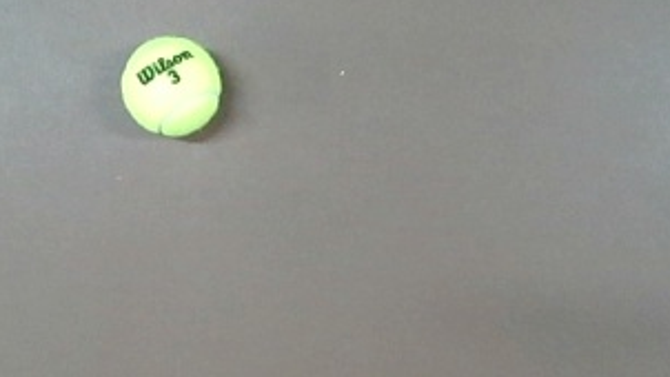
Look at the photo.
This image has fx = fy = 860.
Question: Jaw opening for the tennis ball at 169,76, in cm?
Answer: 6.8

